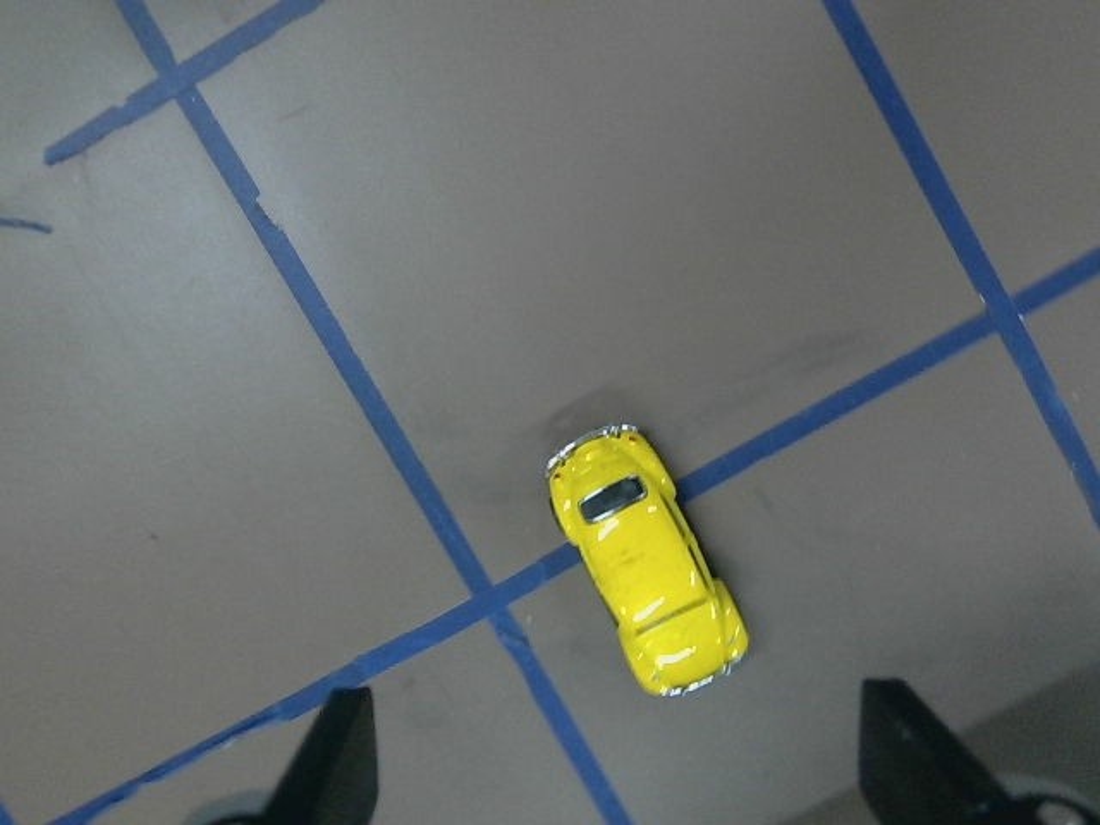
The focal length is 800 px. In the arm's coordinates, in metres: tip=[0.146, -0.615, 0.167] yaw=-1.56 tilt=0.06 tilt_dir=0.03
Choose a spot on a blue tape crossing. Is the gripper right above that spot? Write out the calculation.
Blue tape crossing: pixel (1006, 318)
Spot straight below the gripper: (586, 544)
Error right in the picture ≈ 0.172 m
Error up in the picture ≈ 0.084 m
Picture right, in the arm's axes = (cos(yaw), sin(yaw)) = (cos(-1.56), sin(-1.56)) = (0.011, -1.000)
Picture up, in the arm's axes = (-sin(yaw), cos(yaw)) = (1.000, 0.011)
Move = error right × picture right + error up × picture up = 0.172 × (0.011, -1.000) + 0.084 × (1.000, 0.011) = (0.086, -0.171) m
New position = tip + move = (0.146, -0.615) + (0.086, -0.171) = (0.232, -0.786) m
Distance to move = √(0.086² + (-0.171)²) = 0.191 m
Lined up (within 0.02 m)? 0.191 ≥ 0.02, so no
